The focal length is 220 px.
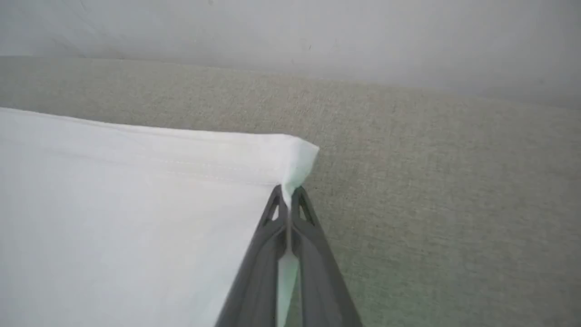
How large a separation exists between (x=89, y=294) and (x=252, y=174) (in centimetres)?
12.3

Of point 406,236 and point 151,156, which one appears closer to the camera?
point 406,236

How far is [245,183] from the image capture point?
15.0 cm

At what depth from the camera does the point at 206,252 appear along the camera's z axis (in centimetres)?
13.5

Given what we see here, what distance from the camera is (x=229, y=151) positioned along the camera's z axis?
155mm

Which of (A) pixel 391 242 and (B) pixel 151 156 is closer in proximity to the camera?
(A) pixel 391 242

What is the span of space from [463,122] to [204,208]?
0.632 ft

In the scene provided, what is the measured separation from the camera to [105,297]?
0.128m

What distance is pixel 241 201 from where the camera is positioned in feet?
0.475

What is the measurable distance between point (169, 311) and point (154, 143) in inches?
4.63

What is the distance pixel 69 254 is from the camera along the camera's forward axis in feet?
0.475

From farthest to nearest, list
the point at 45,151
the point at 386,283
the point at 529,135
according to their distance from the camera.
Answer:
1. the point at 45,151
2. the point at 529,135
3. the point at 386,283

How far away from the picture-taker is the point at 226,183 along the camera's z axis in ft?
0.503

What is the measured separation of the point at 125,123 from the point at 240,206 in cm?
15.3

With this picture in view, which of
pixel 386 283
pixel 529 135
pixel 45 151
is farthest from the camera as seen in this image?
pixel 45 151

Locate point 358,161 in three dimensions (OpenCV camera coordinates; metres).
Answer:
(0.047, -0.001, 0.154)

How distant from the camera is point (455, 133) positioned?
15.5cm

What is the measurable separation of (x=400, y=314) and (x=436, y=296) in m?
0.021

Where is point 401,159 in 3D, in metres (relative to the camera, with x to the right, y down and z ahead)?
(0.075, -0.003, 0.151)

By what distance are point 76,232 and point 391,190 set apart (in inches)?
8.62

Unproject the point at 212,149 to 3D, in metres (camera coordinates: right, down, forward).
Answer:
(-0.055, -0.010, 0.159)

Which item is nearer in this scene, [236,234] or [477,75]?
[236,234]

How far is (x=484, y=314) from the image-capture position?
0.341 ft
